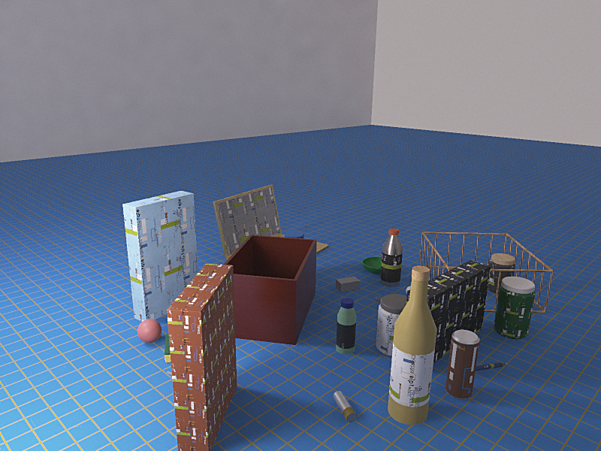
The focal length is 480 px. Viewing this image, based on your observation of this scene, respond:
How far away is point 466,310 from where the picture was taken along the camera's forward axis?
114.8cm

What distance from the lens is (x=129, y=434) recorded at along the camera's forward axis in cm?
86.7

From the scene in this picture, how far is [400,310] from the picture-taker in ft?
3.529

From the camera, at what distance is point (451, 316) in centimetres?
110.0

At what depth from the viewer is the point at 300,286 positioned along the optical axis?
1162mm

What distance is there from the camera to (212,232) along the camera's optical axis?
197.7 centimetres

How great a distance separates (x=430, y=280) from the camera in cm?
109.7

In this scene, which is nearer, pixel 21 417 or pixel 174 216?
pixel 21 417

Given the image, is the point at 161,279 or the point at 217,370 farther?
the point at 161,279

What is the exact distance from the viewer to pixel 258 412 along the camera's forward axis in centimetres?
92.7

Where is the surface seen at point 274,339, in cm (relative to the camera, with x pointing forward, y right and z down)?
(116.6, -6.3, 27.8)

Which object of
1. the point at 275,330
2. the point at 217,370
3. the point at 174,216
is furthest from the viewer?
the point at 174,216

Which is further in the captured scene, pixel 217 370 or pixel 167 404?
pixel 167 404

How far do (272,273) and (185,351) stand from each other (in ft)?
2.255

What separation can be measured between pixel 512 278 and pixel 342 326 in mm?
466

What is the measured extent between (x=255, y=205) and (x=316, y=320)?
656mm

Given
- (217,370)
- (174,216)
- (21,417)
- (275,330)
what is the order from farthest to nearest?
(174,216) > (275,330) > (21,417) > (217,370)

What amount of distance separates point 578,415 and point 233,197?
1.199m

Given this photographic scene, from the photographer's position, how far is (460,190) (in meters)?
2.770

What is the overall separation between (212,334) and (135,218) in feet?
1.588

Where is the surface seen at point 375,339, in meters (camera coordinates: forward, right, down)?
(1.190, 0.186, 0.284)

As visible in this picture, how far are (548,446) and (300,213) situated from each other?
1.559m

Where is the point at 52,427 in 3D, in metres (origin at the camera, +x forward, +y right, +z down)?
(0.881, -0.459, 0.373)
